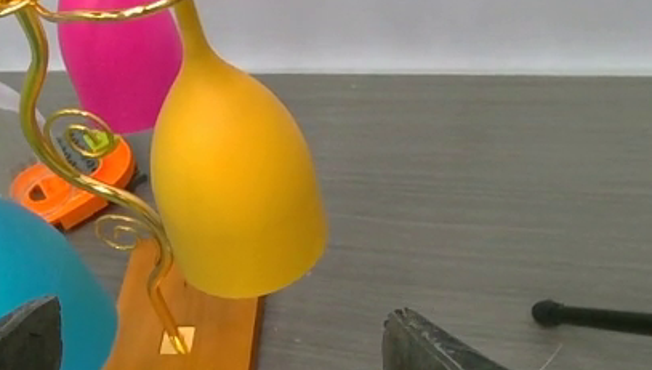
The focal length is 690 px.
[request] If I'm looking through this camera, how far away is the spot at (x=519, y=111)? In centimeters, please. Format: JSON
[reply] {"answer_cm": 68.0}
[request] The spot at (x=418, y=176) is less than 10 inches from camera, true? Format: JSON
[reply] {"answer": false}
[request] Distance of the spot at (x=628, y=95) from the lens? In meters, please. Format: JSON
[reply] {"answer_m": 0.676}
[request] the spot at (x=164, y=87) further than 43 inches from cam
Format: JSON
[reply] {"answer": false}
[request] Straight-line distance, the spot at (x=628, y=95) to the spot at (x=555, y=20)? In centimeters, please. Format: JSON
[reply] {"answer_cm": 9.8}
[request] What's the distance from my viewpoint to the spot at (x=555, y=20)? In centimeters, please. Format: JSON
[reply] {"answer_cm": 70.3}
